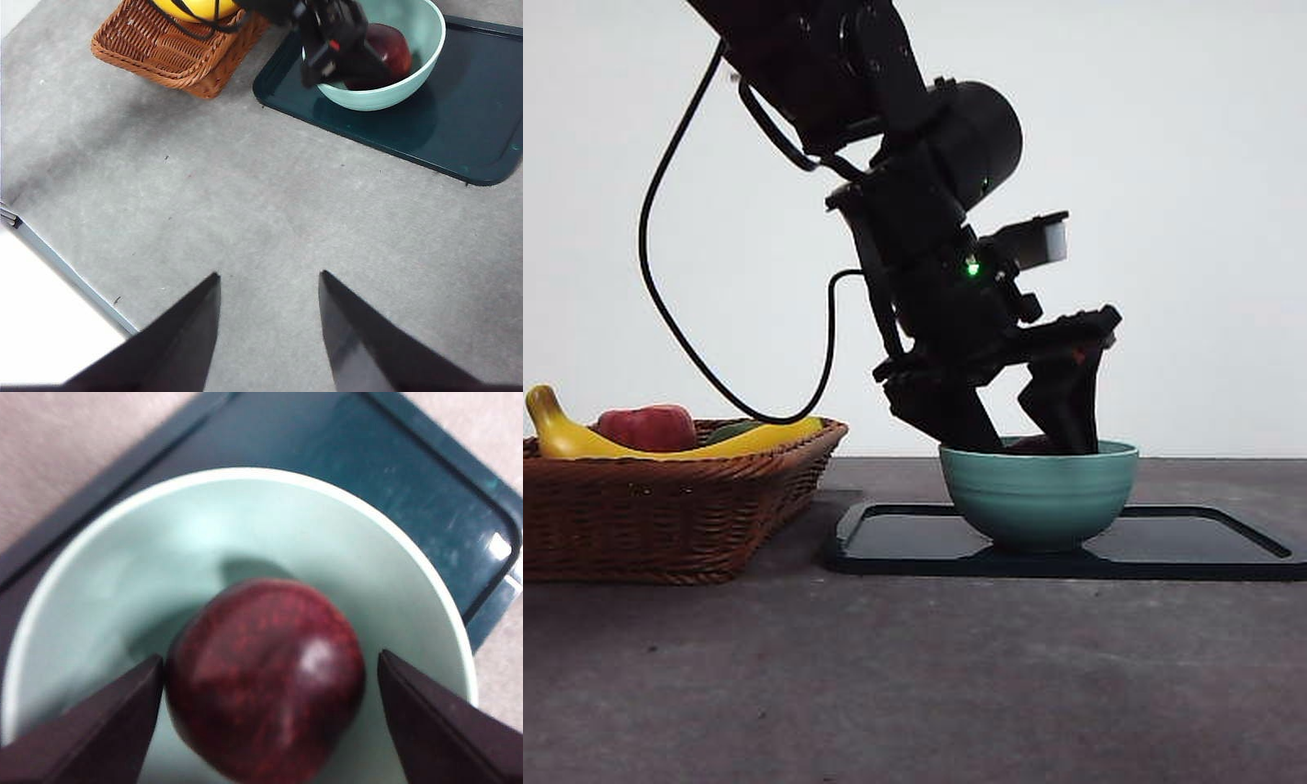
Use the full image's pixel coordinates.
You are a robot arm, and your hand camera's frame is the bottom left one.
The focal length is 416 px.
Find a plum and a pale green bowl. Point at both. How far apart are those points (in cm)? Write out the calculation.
Plum: pixel (266, 679), depth ≈ 9.8 cm
Pale green bowl: pixel (118, 580), depth ≈ 13.4 cm
Gap across the image ≈ 5.2 cm
Depth gap = 13.4 − 9.8 = 3.6 cm
Distance = √(gap across the image² + depth gap²) = √(5.2² + 3.6²) = 6.3 cm
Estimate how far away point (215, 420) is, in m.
0.190
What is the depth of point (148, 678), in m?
0.108
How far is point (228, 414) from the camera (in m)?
0.192
